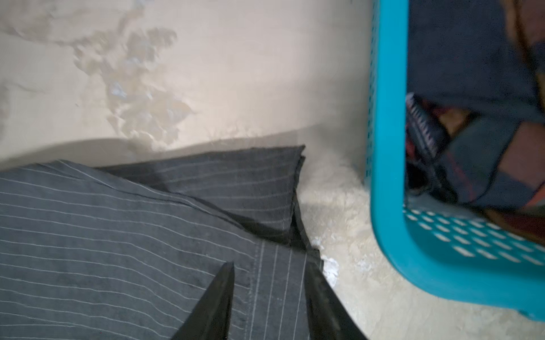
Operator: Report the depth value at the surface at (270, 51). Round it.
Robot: 21 centimetres
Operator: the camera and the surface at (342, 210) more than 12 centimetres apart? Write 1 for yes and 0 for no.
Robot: 1
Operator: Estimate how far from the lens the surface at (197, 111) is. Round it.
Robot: 21 centimetres
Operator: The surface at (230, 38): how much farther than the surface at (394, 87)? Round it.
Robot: 12 centimetres
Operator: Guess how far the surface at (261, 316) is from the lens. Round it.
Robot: 15 centimetres
